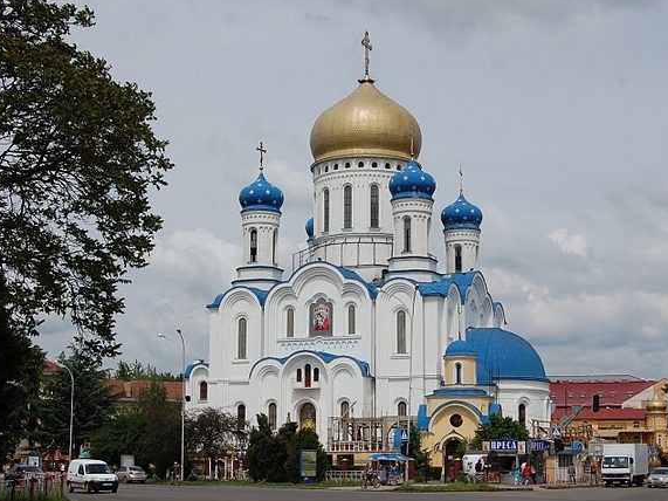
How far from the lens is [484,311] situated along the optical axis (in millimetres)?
73360

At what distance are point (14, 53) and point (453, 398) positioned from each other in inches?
1674

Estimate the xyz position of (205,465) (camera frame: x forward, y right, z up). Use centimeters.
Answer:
(6558, -707, -1180)

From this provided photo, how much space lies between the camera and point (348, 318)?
67422 mm

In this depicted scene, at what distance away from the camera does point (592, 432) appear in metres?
72.9

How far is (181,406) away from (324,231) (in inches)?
593

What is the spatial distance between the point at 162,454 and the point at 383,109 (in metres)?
24.8

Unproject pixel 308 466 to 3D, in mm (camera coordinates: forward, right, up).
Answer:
(53201, -1148, -9632)

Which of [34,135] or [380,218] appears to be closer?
[34,135]

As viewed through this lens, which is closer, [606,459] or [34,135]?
[34,135]

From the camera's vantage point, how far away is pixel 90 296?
24065mm

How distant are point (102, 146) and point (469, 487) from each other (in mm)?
28124

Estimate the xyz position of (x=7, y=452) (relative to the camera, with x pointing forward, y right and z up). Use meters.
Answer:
(30.75, -8.40, -5.20)

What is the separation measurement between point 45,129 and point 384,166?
50179 millimetres

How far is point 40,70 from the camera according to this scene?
21596 mm

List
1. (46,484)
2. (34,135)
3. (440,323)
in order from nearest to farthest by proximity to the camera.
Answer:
(34,135)
(46,484)
(440,323)

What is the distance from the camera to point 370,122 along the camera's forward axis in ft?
236

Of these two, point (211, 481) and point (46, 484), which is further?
point (211, 481)

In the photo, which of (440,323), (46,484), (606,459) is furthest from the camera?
(440,323)

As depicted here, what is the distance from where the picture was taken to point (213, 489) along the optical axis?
153 ft

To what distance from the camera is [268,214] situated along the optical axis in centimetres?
7085

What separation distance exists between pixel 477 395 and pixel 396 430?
4.56m

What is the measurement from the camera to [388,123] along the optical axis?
72000 mm
